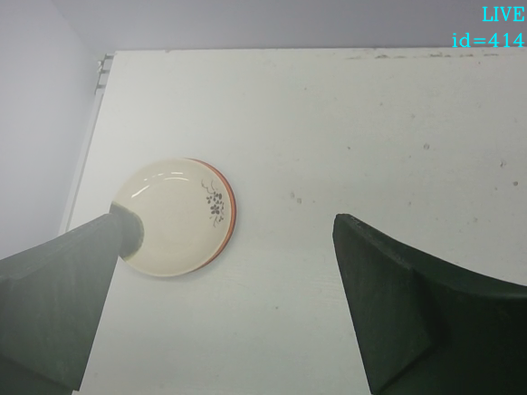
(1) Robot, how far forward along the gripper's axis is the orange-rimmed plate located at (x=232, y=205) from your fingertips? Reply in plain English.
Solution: 171 mm along the approach axis.
